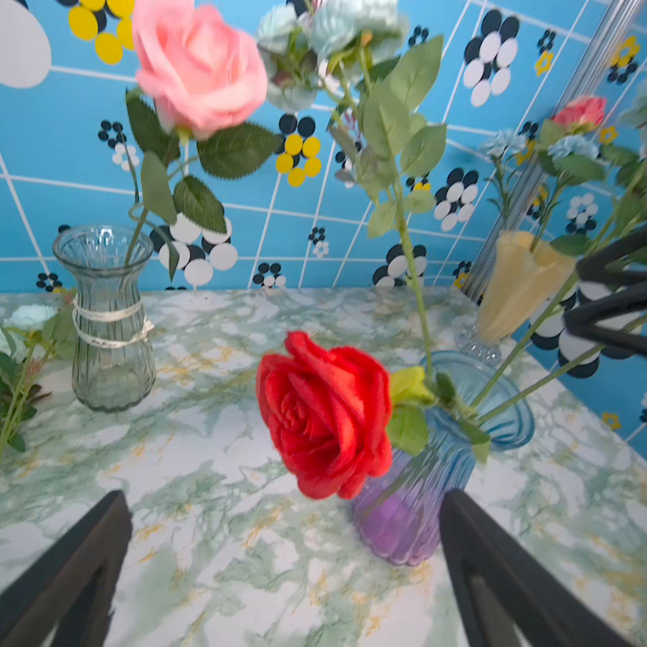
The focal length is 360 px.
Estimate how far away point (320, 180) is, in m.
0.696
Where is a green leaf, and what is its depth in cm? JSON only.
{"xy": [237, 149], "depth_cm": 24.2}
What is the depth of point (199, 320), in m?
0.674
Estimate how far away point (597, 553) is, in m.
0.469
